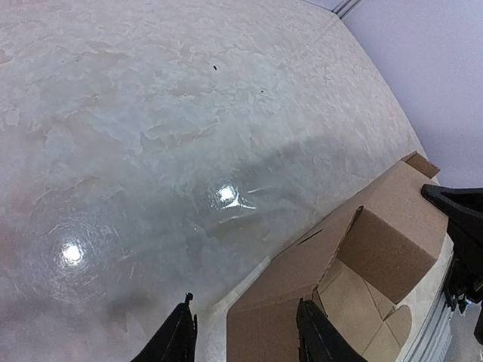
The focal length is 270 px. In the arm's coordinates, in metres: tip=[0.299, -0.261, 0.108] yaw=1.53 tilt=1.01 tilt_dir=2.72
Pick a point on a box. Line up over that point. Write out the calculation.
Box: pixel (386, 233)
Going straight down, the gripper lands at: (174, 306)
Error right in the picture ~ 0.089 m
Error up in the picture ~ 0.036 m
Picture right, in the arm's axes = (cos(yaw), sin(yaw)) = (cos(1.53), sin(1.53)) = (0.041, 0.999)
Picture up, in the arm's axes = (-sin(yaw), cos(yaw)) = (-0.999, 0.041)
Move = error right * picture right + error up * picture up = 0.089 * (0.041, 0.999) + 0.036 * (-0.999, 0.041) = (-0.032, 0.090) m
Goal = tip + move = (0.299, -0.261) + (-0.032, 0.090) = (0.267, -0.171) m
Length of the move = sqrt((-0.032)**2 + 0.090**2) = 0.096 m
Lined up to begin with (within 0.02 m)? 0.096 >= 0.02, so no
